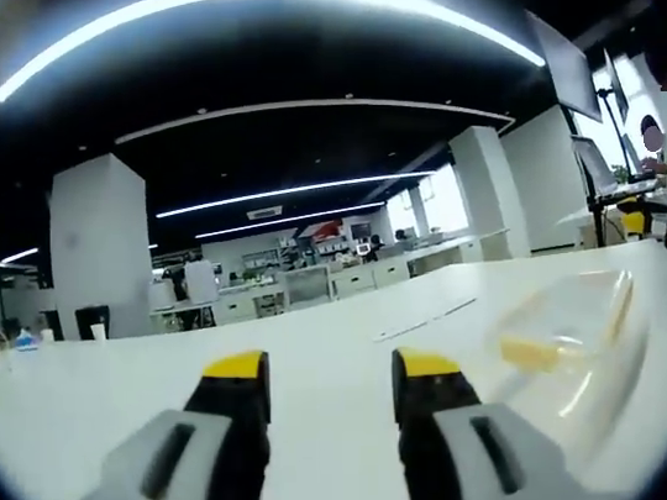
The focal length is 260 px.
Q1. From where the camera is, is the point at (367, 404) the more distant one compared to the point at (240, 350)?
A1. No

Q2. Are the camera and the point at (466, 356) more than 0.5 feet apart?
A2. Yes

Q3. Depth of the point at (541, 141) from the viewer? Use a full sentence.
A3. The camera is separated from the point at (541, 141) by 11.0 feet.

Q4. How far is the point at (324, 143) from where the picture was taken? Use a full sentence.
A4. The point at (324, 143) is at a depth of 11.8 feet.

Q5. Work out how far the point at (119, 219) is from the camera's viewpoint. Use a full sentence.
A5. The distance from the camera to the point at (119, 219) comes out to 7.1 feet.

